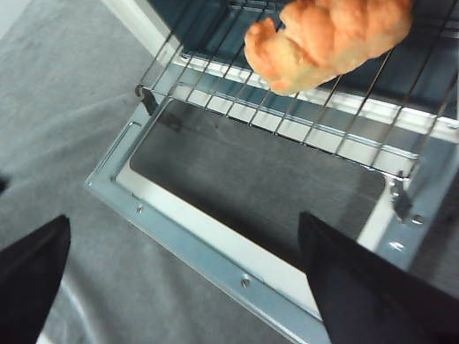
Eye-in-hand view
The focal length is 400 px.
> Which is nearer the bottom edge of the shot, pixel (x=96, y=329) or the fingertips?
Pixel (x=96, y=329)
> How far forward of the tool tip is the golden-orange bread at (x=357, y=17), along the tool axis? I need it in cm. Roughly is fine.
Approx. 15 centimetres
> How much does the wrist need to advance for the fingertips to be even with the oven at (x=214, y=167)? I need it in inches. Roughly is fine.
Approx. 10 inches
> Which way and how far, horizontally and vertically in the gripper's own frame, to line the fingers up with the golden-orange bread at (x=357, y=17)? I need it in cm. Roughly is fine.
10 centimetres right, then 5 centimetres up
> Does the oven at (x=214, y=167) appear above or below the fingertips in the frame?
Above
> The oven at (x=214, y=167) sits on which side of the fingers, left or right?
Right
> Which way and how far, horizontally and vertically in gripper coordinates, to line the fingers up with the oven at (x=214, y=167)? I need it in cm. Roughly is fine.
3 centimetres right, then 10 centimetres down
